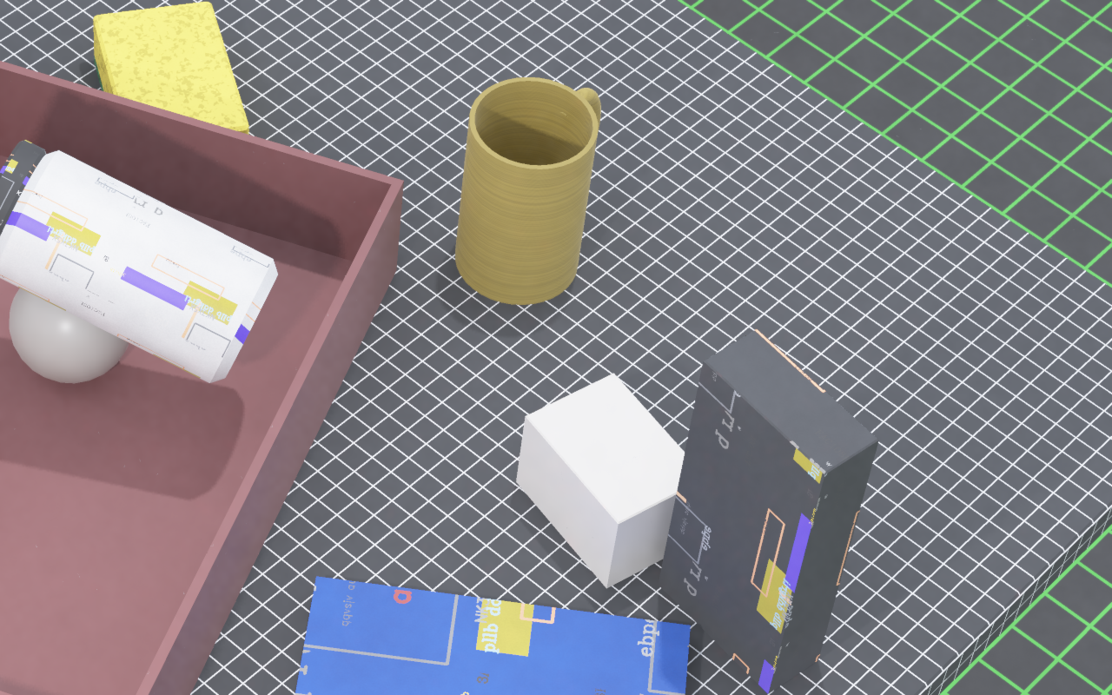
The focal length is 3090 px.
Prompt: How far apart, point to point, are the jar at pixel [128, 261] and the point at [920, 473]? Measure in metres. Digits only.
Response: 0.46

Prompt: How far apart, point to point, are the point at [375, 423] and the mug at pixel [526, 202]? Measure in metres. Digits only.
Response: 0.15

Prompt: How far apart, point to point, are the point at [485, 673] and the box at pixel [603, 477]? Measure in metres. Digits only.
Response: 0.12

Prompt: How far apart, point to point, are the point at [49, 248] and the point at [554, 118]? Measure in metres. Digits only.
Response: 0.32

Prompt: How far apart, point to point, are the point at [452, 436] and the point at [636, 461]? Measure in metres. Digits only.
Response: 0.12

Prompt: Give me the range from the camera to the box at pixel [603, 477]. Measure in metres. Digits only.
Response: 1.63

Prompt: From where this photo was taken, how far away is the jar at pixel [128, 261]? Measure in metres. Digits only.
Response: 1.60

